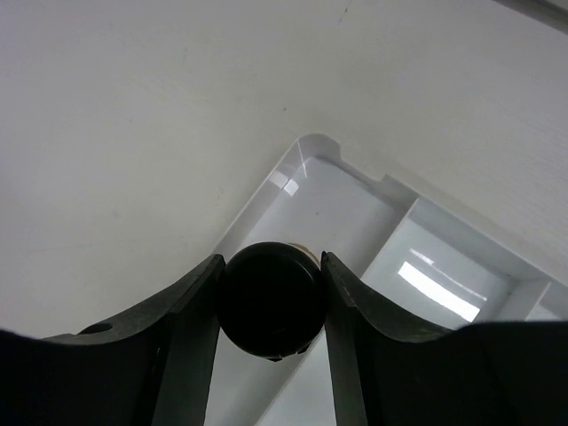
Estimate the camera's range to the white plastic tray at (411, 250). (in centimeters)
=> That's 22.6 cm.
